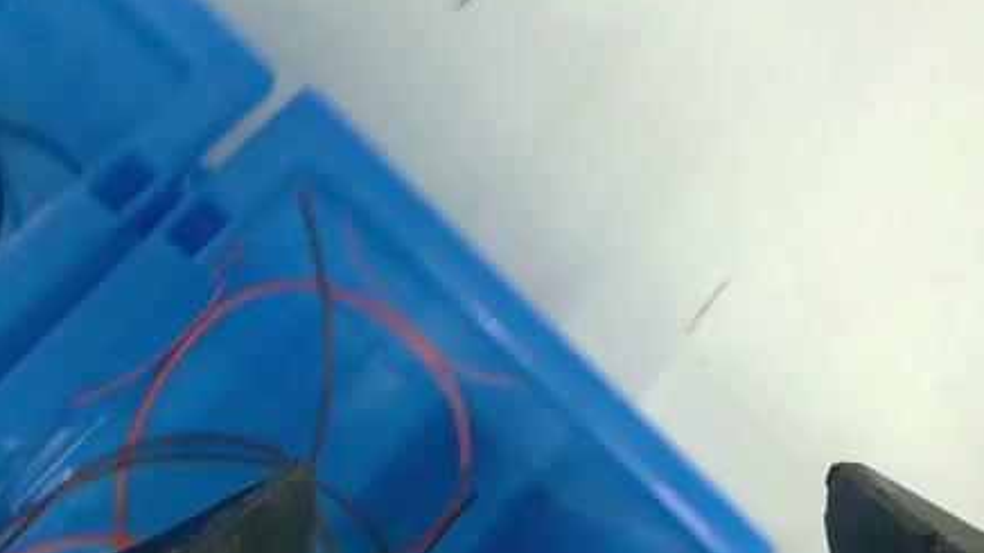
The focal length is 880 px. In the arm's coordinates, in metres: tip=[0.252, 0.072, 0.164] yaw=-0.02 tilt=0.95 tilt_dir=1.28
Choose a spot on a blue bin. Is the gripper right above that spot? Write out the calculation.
Blue bin: at (19, 28)
Going straight down, the gripper lands at: (410, 443)
Gap right in the image ≈ -0.111 m
Gap up in the image ≈ 0.121 m
Image right, in the arm's axes = (cos(yaw), sin(yaw)) = (cos(-0.02), sin(-0.02)) = (1.000, -0.020)
Image up, in the arm's axes = (-sin(yaw), cos(yaw)) = (0.020, 1.000)
Move = gap right × image right + gap up × image up = -0.111 × (1.000, -0.020) + 0.121 × (0.020, 1.000) = (-0.109, 0.123) m
Goal = tip + move = (0.252, 0.072) + (-0.109, 0.123) = (0.143, 0.195) m
Length of the move = √((-0.109)² + 0.123²) = 0.164 m
Lined up (within 0.02 m)? 0.164 ≥ 0.02, so no
